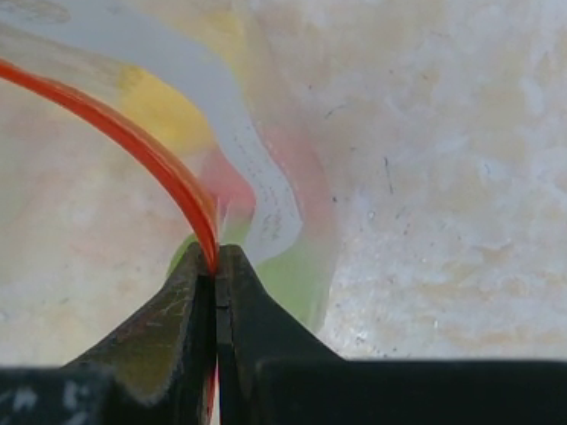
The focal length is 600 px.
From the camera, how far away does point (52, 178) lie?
383 mm

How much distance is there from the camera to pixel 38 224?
1.259ft

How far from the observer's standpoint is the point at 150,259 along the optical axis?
39.2 centimetres

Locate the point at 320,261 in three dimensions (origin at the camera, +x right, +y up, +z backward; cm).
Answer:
(2.4, -3.1, -39.8)

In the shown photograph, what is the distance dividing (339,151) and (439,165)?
67mm

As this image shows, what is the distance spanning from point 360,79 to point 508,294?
17.3 centimetres

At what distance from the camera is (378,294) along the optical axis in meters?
0.41

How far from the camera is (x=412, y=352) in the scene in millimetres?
410

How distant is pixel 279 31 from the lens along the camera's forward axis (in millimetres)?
389

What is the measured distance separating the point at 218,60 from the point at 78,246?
153 mm

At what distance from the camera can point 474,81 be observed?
0.40 meters

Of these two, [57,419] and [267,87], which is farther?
[267,87]

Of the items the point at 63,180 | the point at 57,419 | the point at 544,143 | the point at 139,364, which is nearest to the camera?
the point at 57,419

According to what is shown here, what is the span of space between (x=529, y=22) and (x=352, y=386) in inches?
16.68

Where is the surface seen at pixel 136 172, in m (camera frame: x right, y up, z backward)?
(-0.097, 0.026, -0.387)

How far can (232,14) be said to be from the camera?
383mm

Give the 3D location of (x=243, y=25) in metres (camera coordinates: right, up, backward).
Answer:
(-0.027, 0.123, -0.384)

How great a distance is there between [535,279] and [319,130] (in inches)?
6.88

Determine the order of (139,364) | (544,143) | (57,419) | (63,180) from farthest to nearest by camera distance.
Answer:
(544,143) > (63,180) > (139,364) > (57,419)

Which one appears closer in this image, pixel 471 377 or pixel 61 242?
pixel 471 377

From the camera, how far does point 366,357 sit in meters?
0.41

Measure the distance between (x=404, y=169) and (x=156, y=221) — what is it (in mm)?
167
